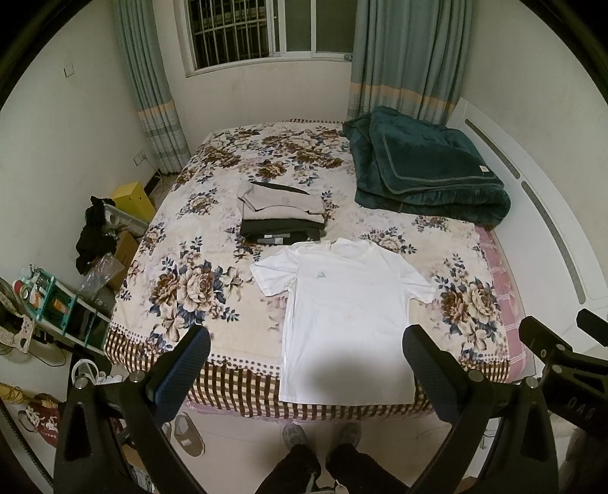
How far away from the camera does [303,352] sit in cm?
67.2

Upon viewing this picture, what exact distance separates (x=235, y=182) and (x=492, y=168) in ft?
4.88

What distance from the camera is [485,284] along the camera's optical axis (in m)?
0.79

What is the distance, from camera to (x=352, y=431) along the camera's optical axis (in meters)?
0.85

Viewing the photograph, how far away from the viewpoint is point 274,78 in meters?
1.40

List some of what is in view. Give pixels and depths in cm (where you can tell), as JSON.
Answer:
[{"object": "bed", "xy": [182, 274], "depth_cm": 83.4}, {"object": "window", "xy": [265, 32]}, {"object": "white t-shirt", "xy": [348, 323], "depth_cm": 72.2}]

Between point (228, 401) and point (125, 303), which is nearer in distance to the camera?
point (228, 401)

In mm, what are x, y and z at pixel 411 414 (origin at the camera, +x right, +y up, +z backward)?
(360, -526, -587)

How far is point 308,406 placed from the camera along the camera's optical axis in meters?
0.59

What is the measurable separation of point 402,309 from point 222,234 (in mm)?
765

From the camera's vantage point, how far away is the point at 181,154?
184.9 cm

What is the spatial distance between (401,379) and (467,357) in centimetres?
28.5

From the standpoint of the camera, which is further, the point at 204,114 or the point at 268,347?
the point at 204,114

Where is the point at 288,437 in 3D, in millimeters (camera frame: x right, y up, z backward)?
(-75, -833, -837)

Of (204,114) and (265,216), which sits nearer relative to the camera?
(265,216)

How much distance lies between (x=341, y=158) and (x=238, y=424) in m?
1.52

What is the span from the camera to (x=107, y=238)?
46.58 inches

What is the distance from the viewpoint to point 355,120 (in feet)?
4.20
